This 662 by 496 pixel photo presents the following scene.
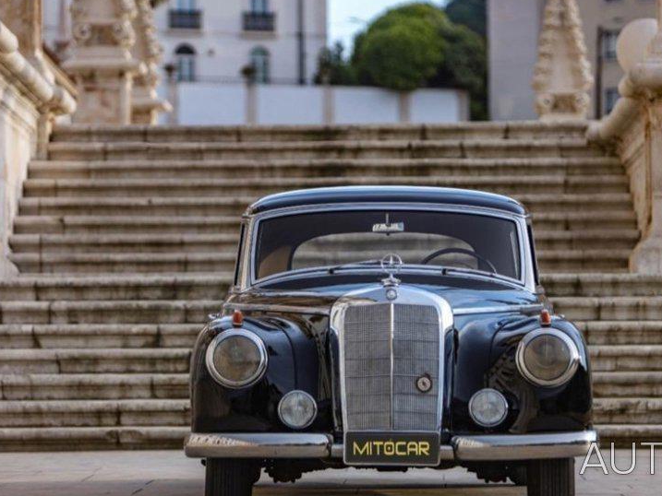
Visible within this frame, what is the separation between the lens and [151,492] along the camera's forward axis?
938cm

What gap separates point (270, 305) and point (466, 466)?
122 centimetres

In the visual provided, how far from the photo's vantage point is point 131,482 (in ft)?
32.5

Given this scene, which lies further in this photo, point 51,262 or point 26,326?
point 51,262

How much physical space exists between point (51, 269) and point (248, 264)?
690 cm

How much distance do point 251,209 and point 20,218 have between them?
7.41m

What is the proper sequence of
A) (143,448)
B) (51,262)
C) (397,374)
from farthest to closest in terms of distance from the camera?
(51,262) > (143,448) > (397,374)

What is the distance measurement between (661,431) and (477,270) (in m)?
3.31

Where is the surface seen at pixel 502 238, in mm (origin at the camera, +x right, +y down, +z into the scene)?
(866, -49, 9423)

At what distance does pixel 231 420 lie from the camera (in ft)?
26.6

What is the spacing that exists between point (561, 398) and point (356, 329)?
0.94 metres

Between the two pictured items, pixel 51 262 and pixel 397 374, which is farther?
pixel 51 262

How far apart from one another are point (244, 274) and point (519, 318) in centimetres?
157

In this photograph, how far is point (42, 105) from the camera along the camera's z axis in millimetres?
17890

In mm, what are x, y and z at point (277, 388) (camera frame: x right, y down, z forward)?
(-233, 612, 8141)

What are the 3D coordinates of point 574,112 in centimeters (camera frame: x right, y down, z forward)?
(353, -196, 2703)

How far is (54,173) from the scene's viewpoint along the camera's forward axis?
17687mm

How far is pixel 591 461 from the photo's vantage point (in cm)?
1121

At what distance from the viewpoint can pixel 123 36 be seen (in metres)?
25.4

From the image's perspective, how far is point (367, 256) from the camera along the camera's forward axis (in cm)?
978

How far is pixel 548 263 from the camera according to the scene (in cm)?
1588

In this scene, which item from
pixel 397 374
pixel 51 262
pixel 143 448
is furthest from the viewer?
pixel 51 262

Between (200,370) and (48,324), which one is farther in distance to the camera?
(48,324)
